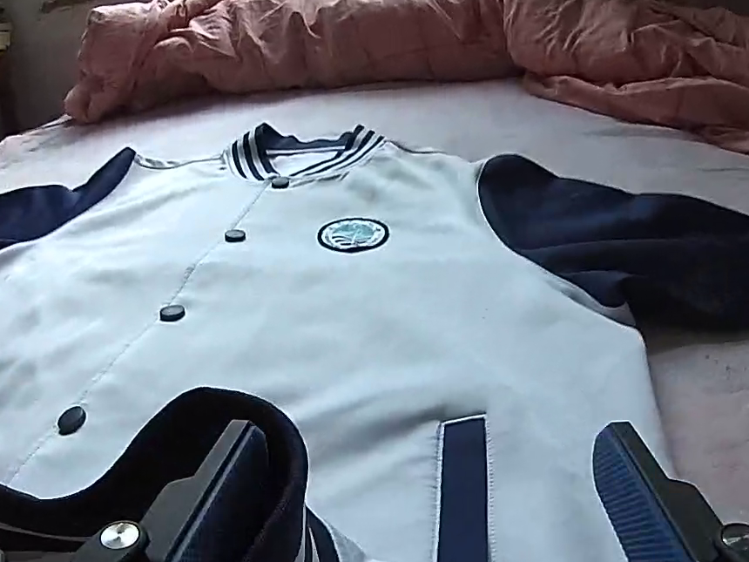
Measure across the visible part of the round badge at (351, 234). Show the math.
Physical size ≈ 6.0 cm
Edges: (318, 234), (388, 234)
Size in pixels = 388 − 318 = 70 px
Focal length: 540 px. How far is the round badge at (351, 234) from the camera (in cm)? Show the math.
Depth = focal length × physical size ÷ size in pixels = 540 × 6.0 ÷ 70 = 46.3 cm
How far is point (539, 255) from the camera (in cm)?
37.2
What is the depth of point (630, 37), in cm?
74.7
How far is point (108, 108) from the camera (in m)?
0.899
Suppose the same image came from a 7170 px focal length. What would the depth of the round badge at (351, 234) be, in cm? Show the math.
Depth = focal length × physical size ÷ size in pixels = 7170 × 6.0 ÷ 70 = 614.6 cm
